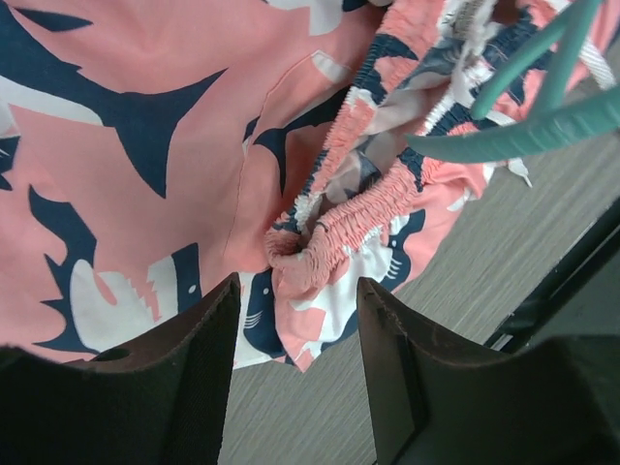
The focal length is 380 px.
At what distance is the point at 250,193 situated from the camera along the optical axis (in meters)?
0.16

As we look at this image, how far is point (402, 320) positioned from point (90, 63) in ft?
0.41

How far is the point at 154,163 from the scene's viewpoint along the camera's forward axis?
0.418ft

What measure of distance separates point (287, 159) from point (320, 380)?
0.19m

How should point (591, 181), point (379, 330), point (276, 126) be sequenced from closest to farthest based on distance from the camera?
point (379, 330), point (276, 126), point (591, 181)

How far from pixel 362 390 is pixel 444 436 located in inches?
10.02

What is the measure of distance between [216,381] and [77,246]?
0.11 meters

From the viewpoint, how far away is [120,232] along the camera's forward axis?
0.14 metres

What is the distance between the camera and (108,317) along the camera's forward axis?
0.17 m

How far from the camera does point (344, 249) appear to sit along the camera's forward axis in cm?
19.5

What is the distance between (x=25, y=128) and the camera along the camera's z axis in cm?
12.0

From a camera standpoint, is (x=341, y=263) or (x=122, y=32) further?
(x=341, y=263)

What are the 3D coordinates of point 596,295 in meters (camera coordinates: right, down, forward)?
(0.202, 0.043, 0.266)

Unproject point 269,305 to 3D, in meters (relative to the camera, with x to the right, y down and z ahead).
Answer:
(-0.024, 0.041, 0.222)

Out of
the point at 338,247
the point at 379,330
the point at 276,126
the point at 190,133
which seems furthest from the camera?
the point at 338,247

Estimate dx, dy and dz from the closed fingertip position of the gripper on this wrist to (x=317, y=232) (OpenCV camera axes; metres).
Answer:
(0.006, -0.019, 0.035)

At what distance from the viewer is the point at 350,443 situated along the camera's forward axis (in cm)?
32.8

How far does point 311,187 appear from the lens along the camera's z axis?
16.8cm

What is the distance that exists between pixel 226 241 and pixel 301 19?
0.317 feet

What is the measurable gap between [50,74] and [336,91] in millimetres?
108

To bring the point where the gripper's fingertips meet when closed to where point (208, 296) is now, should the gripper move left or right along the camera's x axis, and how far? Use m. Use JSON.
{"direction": "left", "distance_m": 0.028}

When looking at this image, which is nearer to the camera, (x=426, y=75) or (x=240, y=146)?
(x=240, y=146)

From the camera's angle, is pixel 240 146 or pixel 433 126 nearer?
pixel 240 146

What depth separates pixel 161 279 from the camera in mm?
148

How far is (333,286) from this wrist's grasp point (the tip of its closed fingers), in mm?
54

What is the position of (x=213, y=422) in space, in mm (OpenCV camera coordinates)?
(-25, 48, 97)

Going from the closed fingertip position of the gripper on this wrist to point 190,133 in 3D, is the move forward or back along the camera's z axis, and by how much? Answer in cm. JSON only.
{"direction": "back", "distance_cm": 2.0}
